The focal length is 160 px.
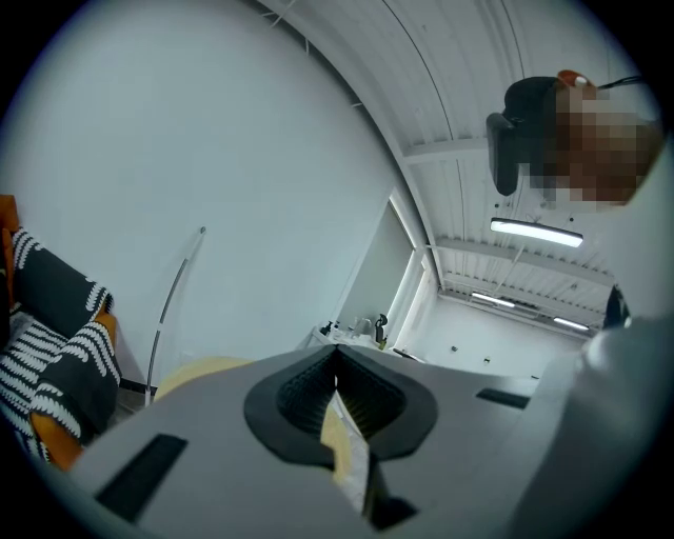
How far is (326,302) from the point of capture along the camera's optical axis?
4.193 feet

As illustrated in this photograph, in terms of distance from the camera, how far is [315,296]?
1185mm

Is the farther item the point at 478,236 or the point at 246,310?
the point at 478,236

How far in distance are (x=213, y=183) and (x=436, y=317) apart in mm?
5649

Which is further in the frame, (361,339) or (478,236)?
(478,236)

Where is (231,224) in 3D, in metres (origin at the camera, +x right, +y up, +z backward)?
(-0.537, 0.226, -0.715)

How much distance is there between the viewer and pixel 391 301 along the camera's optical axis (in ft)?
7.941

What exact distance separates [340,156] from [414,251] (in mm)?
2251

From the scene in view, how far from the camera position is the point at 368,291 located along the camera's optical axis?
1.870 meters

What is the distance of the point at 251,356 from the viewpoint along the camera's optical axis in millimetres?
904

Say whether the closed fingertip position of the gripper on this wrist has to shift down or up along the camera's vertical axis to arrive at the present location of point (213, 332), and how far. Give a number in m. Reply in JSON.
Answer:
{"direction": "down", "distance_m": 0.304}

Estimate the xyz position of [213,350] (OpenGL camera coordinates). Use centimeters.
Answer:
(-71.8, -47.8, -73.5)

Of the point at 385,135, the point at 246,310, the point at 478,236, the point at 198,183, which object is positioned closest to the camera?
the point at 198,183

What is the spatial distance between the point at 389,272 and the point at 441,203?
1234 mm

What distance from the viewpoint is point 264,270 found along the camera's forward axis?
0.888 m

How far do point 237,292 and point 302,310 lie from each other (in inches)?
18.89

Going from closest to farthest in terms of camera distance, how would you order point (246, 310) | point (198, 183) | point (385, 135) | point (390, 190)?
point (198, 183) → point (246, 310) → point (385, 135) → point (390, 190)

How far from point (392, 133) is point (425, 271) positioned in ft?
9.629

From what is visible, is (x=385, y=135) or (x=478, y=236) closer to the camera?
(x=385, y=135)

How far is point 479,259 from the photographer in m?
2.498

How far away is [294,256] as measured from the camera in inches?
39.57

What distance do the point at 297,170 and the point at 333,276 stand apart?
31.88 inches

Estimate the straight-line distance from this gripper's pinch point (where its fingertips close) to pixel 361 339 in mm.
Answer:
1696

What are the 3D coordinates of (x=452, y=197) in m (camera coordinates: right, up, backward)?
(1.505, 0.926, -1.692)

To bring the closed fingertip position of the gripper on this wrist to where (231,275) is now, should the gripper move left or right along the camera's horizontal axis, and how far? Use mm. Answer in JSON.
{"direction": "left", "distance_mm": 570}

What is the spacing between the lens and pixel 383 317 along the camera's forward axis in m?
2.156

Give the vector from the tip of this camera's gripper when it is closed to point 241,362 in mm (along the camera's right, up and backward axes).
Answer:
(-385, -324, -418)
